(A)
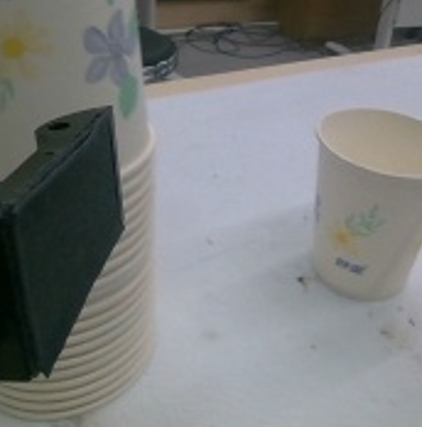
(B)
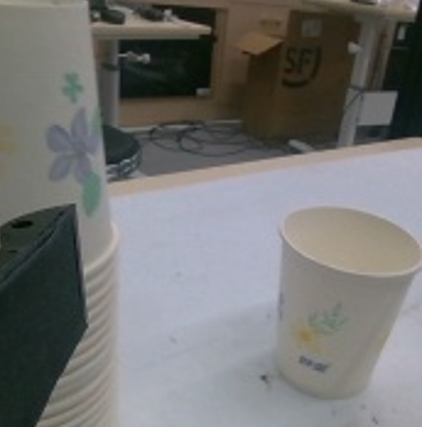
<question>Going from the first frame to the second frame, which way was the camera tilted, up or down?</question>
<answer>Up.</answer>
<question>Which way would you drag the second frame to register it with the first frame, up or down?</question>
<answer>Up.</answer>
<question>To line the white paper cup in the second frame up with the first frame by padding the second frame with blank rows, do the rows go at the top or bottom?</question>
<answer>Bottom.</answer>
